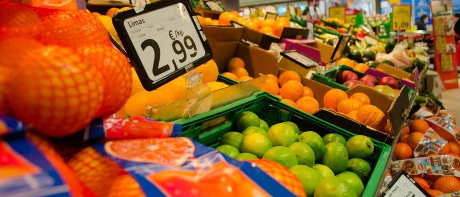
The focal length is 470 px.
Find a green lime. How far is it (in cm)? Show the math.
Pixel: (281, 156)
Opposite edges: (266, 152), (297, 160)
Size in pixels = sqrt((297 - 266)^2 + (160 - 152)^2) = 32 px
Real size ≈ 5.1 cm
Depth = focal length * real size / size in pixels = 470 * 5.1 / 32 = 74.9 cm
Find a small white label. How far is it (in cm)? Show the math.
Pixel: (164, 39)
Opposite edges: (124, 21), (201, 57)
Size in pixels = sqrt((201 - 124)^2 + (57 - 21)^2) = 85 px
Real size ≈ 13.7 cm
Depth = focal length * real size / size in pixels = 470 * 13.7 / 85 = 75.8 cm
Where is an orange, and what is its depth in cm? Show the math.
Pixel: (55, 91)
Opposite edges: (12, 79), (100, 105)
Size in pixels = sqrt((100 - 12)^2 + (105 - 79)^2) = 92 px
Real size ≈ 8.5 cm
Depth = focal length * real size / size in pixels = 470 * 8.5 / 92 = 43.4 cm
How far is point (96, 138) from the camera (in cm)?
48.9
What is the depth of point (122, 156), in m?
0.471
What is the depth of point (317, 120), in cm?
99.0
